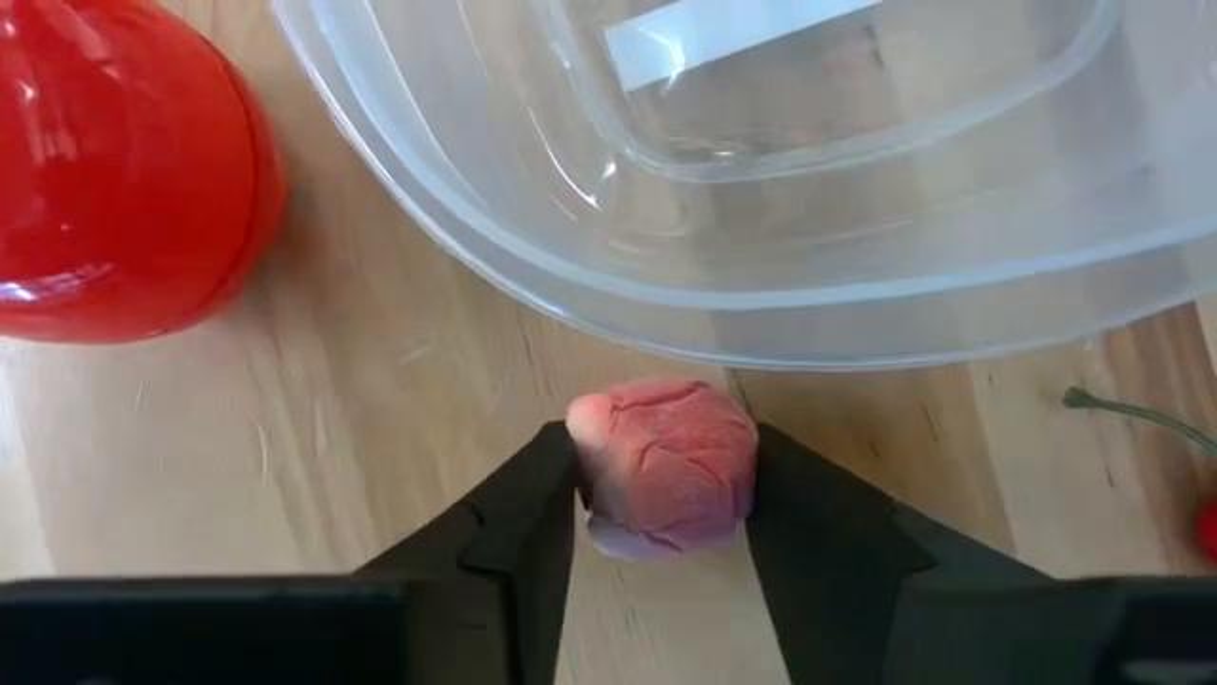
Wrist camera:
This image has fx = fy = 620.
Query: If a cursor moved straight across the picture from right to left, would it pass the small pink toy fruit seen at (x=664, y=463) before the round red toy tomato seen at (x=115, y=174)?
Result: Yes
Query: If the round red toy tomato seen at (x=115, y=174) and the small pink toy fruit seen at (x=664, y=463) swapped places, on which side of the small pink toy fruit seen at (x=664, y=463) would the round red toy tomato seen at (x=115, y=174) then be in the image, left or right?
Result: Right
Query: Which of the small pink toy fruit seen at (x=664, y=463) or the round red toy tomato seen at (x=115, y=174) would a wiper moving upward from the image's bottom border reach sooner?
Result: The small pink toy fruit
